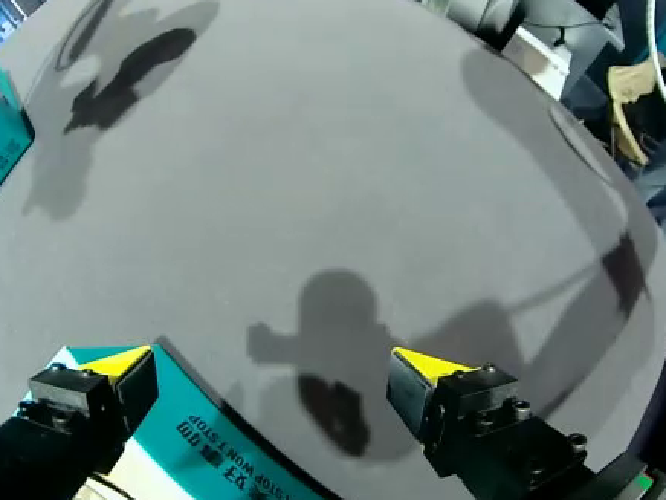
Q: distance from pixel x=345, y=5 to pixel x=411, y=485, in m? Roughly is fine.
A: ~0.64 m
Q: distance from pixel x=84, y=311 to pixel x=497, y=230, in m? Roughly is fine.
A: ~0.47 m
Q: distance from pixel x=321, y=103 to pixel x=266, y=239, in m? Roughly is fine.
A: ~0.18 m
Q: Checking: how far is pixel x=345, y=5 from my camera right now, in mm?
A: ~403 mm
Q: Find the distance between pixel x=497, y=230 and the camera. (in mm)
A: ~330 mm
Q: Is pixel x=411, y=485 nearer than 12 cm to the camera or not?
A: nope
